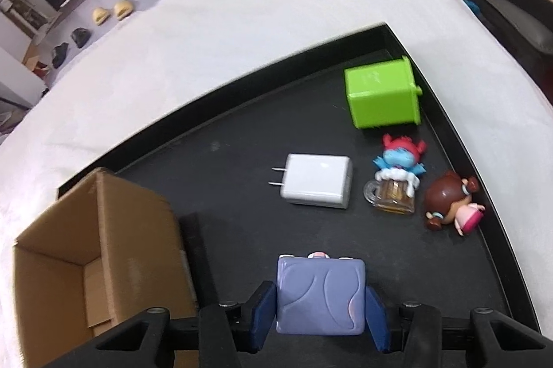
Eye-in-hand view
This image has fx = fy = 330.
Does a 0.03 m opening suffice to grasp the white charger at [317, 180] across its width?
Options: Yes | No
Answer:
No
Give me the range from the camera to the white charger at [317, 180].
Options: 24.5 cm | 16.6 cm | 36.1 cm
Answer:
24.5 cm
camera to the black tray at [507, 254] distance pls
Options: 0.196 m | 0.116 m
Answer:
0.196 m
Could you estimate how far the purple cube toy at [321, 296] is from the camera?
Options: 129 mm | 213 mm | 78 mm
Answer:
129 mm
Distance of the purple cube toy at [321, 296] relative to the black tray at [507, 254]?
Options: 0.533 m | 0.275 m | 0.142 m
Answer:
0.142 m
